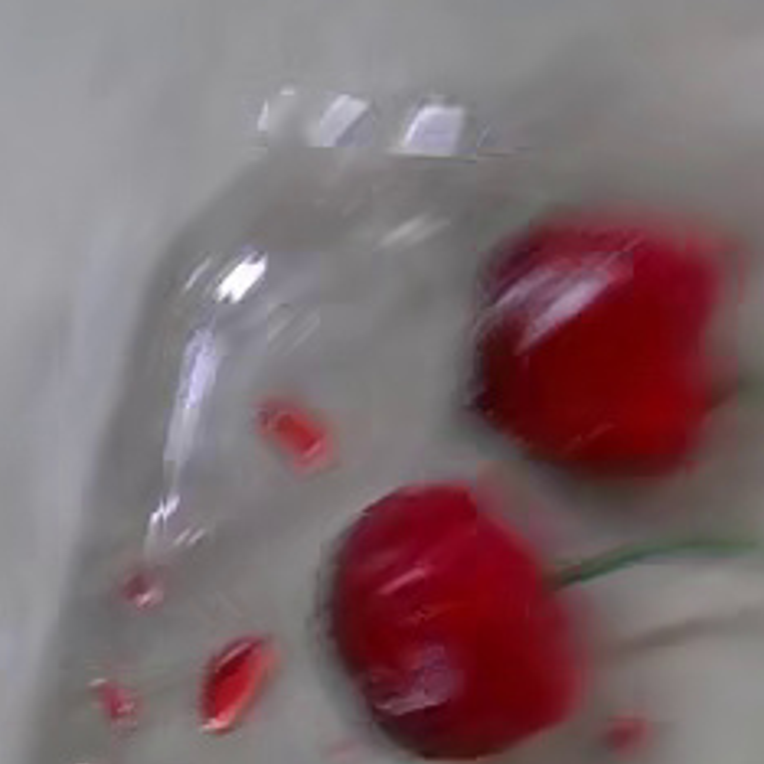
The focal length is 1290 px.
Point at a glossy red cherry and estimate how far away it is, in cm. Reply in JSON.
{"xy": [445, 618], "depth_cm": 14.3}
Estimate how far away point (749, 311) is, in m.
0.14
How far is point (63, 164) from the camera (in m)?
0.18
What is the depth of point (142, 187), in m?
0.17
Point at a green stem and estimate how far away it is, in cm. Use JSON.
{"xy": [700, 546], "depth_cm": 14.1}
